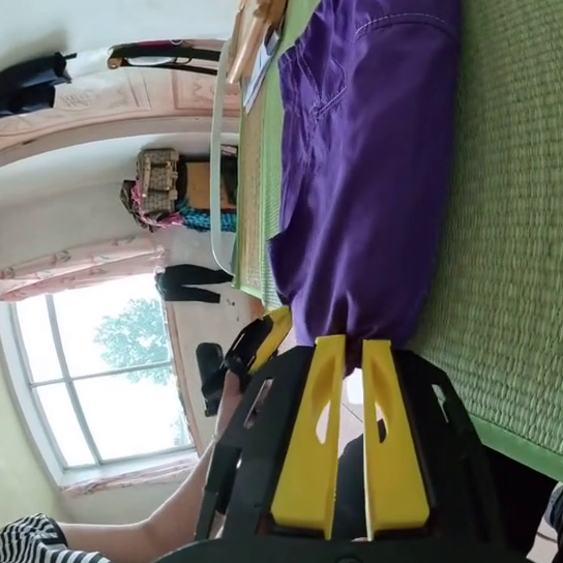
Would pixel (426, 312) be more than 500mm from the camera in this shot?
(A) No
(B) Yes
A
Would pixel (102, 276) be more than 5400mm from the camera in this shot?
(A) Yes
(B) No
B
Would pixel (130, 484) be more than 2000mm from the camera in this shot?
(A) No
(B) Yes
B
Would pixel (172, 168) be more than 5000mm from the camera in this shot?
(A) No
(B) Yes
A
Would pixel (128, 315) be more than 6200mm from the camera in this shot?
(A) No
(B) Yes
A
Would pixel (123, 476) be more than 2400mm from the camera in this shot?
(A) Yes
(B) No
A
